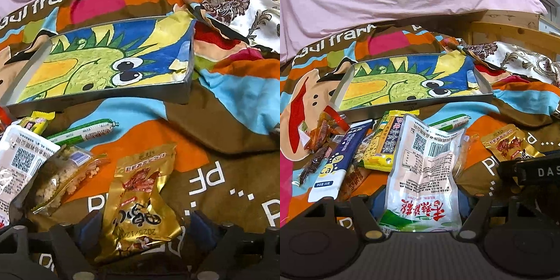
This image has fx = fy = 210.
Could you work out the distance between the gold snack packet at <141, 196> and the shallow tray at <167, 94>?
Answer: Around 145 millimetres.
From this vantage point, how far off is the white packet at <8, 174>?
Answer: Around 186 millimetres.
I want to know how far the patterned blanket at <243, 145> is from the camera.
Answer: Around 151 millimetres.
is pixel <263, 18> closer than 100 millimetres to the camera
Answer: No.
